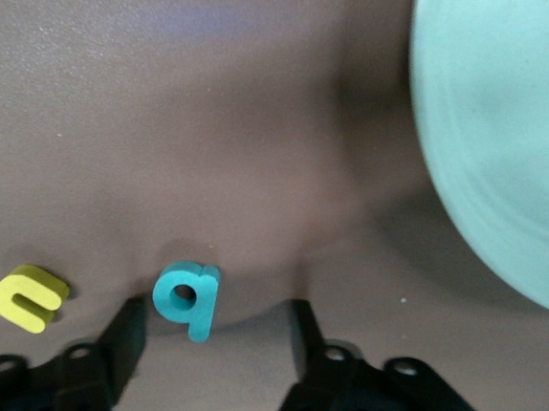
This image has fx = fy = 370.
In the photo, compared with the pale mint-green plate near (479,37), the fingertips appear lower.
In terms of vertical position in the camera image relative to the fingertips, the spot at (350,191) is further up.
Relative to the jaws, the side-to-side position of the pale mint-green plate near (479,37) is 0.084 m to the right.
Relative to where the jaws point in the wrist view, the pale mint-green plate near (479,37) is 0.110 m up.
